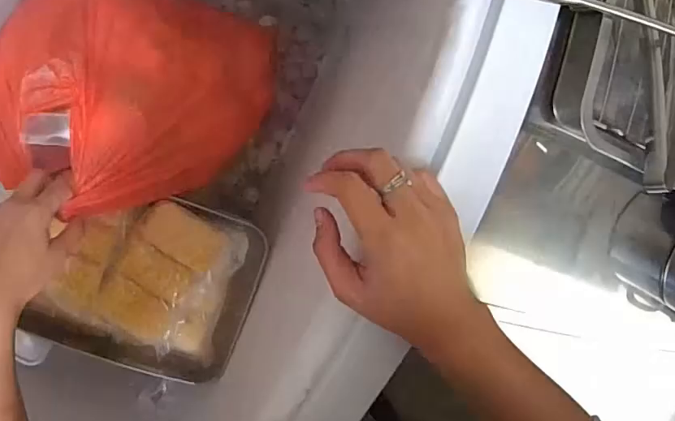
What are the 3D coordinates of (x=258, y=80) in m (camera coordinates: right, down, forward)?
(-0.080, -0.133, 0.492)

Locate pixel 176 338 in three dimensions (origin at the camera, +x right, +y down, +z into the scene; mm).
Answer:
(-165, 143, 508)

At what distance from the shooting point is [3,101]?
37.8 cm

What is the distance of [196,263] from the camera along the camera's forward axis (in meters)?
0.501

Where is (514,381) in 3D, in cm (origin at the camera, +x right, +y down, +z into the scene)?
(13.5, 13.0, 33.9)

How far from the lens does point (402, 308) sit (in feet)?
0.995

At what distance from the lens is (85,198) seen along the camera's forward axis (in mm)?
390

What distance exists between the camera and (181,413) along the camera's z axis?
594 mm

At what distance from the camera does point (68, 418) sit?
24.21 inches

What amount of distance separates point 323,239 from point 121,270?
25.9 cm

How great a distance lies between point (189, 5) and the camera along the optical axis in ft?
1.399

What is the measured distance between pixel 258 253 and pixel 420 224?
309 mm

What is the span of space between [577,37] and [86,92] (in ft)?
1.372

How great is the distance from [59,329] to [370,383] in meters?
0.346

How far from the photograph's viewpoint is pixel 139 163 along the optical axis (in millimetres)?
422

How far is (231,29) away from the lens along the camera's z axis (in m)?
0.454
